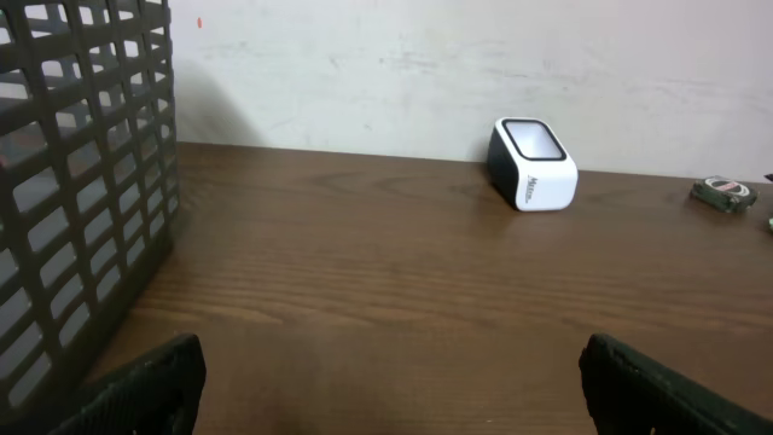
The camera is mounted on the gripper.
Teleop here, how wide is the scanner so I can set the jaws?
4.7 in
